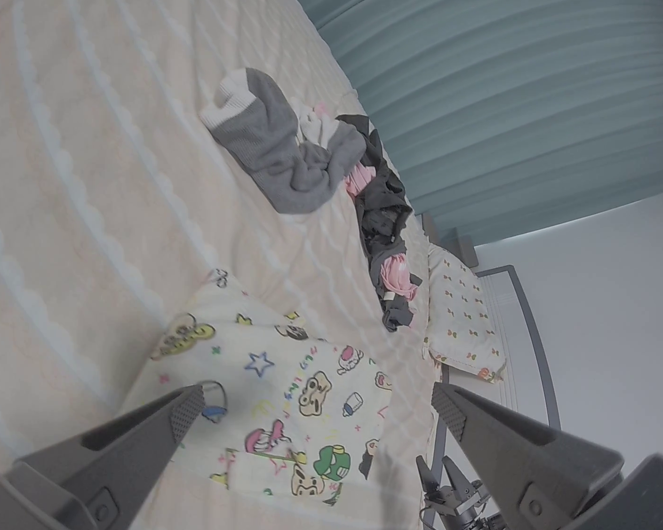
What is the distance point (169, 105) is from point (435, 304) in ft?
3.311

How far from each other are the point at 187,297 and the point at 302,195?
215mm

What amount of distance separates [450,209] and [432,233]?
0.215 m

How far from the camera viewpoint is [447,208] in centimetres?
155.6

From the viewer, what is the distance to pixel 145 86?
19.1 cm

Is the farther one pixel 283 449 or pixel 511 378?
pixel 511 378

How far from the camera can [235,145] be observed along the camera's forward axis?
0.275 m

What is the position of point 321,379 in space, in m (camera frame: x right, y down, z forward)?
(-0.010, 0.124, 0.249)

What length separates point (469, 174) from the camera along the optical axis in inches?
52.21

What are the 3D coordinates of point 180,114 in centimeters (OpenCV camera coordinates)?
(-17.4, -18.0, 22.9)

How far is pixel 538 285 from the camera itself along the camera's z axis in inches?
42.50

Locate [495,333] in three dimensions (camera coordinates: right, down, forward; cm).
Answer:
(72.6, 29.6, 94.7)

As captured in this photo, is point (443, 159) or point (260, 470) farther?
point (443, 159)

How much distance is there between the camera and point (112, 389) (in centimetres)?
12.4

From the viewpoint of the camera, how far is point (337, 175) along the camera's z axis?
431mm

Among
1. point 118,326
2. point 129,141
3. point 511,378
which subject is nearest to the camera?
point 118,326

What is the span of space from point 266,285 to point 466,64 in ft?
4.839

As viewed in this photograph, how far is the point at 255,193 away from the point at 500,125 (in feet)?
4.817

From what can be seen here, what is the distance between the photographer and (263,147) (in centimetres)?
28.4

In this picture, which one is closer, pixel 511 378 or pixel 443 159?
pixel 511 378

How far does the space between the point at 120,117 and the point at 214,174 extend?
0.395ft

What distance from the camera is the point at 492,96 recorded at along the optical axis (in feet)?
3.313

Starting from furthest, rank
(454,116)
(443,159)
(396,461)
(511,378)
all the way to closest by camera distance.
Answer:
(443,159) → (454,116) → (511,378) → (396,461)
